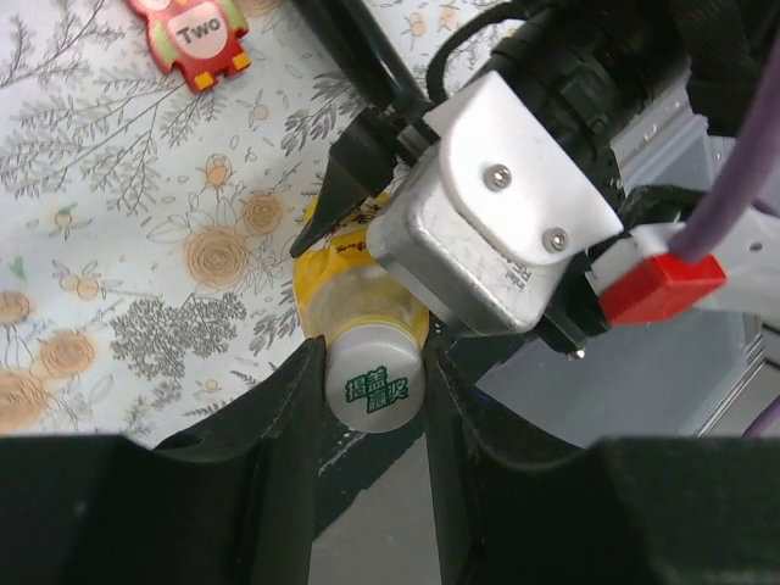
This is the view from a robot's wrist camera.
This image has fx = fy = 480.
Could you estimate how far the bottle is from the gripper's fingertips in each direction? Please give signed x, y, z in mm, where the axes are x right, y down, z forward. -1, -11, -8
If the gripper had to move its fingertip point to the red owl sticker, what x, y, z displacement in mm along the camera axes (x right, y down, z forward) would that be? -101, -161, 110
